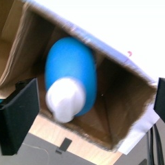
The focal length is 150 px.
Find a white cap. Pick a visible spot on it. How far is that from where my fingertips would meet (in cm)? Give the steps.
Where the fingertips would meet: at (96, 92), depth ≈ 11.4 cm
White cap: at (63, 100), depth ≈ 11.7 cm
Ahead = object depth - fingertip depth = 11.7 - 11.4 = 0.3 cm
Right of the fingertips ≈ -2.6 cm
Down from the fingertips ≈ 0.6 cm
Distance = √(ahead² + right² + down²) = √(0.3² + (-2.6)² + 0.6²) = 2.7 cm
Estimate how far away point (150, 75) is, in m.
0.311
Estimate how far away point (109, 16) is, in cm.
27.8
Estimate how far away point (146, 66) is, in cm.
30.5
